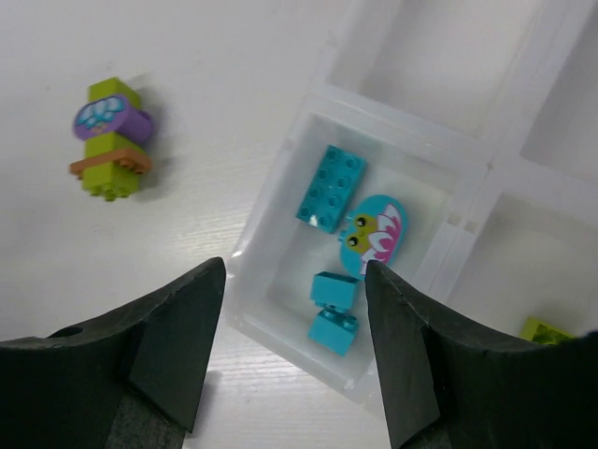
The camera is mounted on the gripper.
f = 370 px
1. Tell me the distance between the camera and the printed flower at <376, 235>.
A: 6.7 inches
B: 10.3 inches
B: 10.3 inches
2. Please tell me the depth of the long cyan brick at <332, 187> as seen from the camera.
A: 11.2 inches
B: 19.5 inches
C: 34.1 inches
A: 11.2 inches
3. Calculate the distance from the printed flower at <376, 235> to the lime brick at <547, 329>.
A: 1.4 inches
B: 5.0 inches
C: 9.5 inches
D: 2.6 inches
B: 5.0 inches
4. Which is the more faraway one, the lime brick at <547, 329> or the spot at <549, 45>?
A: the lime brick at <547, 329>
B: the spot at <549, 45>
A: the lime brick at <547, 329>
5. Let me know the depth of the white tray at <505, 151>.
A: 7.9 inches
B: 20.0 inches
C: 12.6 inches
A: 7.9 inches
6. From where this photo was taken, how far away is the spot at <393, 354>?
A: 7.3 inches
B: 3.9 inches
B: 3.9 inches
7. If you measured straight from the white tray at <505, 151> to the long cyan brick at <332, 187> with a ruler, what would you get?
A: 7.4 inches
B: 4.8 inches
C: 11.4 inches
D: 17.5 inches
B: 4.8 inches
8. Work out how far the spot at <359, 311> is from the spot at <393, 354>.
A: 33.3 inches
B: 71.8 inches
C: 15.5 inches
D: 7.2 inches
D: 7.2 inches
